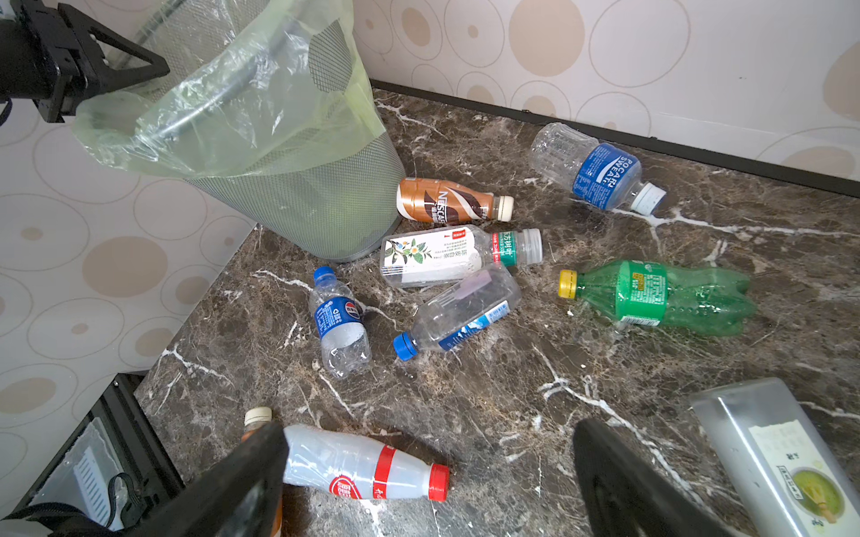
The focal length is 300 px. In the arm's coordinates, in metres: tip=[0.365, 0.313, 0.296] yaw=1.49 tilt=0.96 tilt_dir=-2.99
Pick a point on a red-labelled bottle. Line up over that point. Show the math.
Red-labelled bottle: pixel (363, 469)
Where the gripper would land: (505, 427)
Gap right in the image ~ -0.149 m
Gap up in the image ~ -0.036 m
Image right, in the arm's axes = (cos(yaw), sin(yaw)) = (cos(1.49), sin(1.49)) = (0.081, 0.997)
Image up, in the arm's axes = (-sin(yaw), cos(yaw)) = (-0.997, 0.081)
Move = gap right * image right + gap up * image up = -0.149 * (0.081, 0.997) + (-0.036) * (-0.997, 0.081) = (0.024, -0.151) m
New position = tip + move = (0.365, 0.313) + (0.024, -0.151) = (0.389, 0.162) m
Distance to move = sqrt(0.024**2 + (-0.151)**2) = 0.153 m
Lined up before the move (within 0.02 m)? 0.153 >= 0.02, so no
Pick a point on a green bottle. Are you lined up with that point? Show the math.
Green bottle: pixel (661, 296)
Where the gripper would land: (505, 427)
Gap right in the image ~ 0.162 m
Gap up in the image ~ 0.104 m
Image right, in the arm's axes = (cos(yaw), sin(yaw)) = (cos(1.49), sin(1.49)) = (0.081, 0.997)
Image up, in the arm's axes = (-sin(yaw), cos(yaw)) = (-0.997, 0.081)
Move = gap right * image right + gap up * image up = 0.162 * (0.081, 0.997) + 0.104 * (-0.997, 0.081) = (-0.091, 0.170) m
New position = tip + move = (0.365, 0.313) + (-0.091, 0.170) = (0.274, 0.483) m
Distance to move = sqrt((-0.091)**2 + 0.170**2) = 0.193 m
Lined up (within 0.02 m)? 0.193 >= 0.02, so no
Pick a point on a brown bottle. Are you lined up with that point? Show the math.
Brown bottle: pixel (447, 199)
Where the gripper would land: (505, 427)
Gap right in the image ~ -0.043 m
Gap up in the image ~ 0.260 m
Image right, in the arm's axes = (cos(yaw), sin(yaw)) = (cos(1.49), sin(1.49)) = (0.081, 0.997)
Image up, in the arm's axes = (-sin(yaw), cos(yaw)) = (-0.997, 0.081)
Move = gap right * image right + gap up * image up = -0.043 * (0.081, 0.997) + 0.260 * (-0.997, 0.081) = (-0.263, -0.022) m
New position = tip + move = (0.365, 0.313) + (-0.263, -0.022) = (0.102, 0.291) m
Distance to move = sqrt((-0.263)**2 + (-0.022)**2) = 0.264 m
Lined up (within 0.02 m)? 0.264 >= 0.02, so no
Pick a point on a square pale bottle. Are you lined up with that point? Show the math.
Square pale bottle: pixel (782, 464)
Where the gripper would land: (505, 427)
Gap right in the image ~ 0.205 m
Gap up in the image ~ -0.024 m
Image right, in the arm's axes = (cos(yaw), sin(yaw)) = (cos(1.49), sin(1.49)) = (0.081, 0.997)
Image up, in the arm's axes = (-sin(yaw), cos(yaw)) = (-0.997, 0.081)
Move = gap right * image right + gap up * image up = 0.205 * (0.081, 0.997) + (-0.024) * (-0.997, 0.081) = (0.041, 0.202) m
New position = tip + move = (0.365, 0.313) + (0.041, 0.202) = (0.406, 0.515) m
Distance to move = sqrt(0.041**2 + 0.202**2) = 0.206 m
Lined up (within 0.02 m)? 0.206 >= 0.02, so no
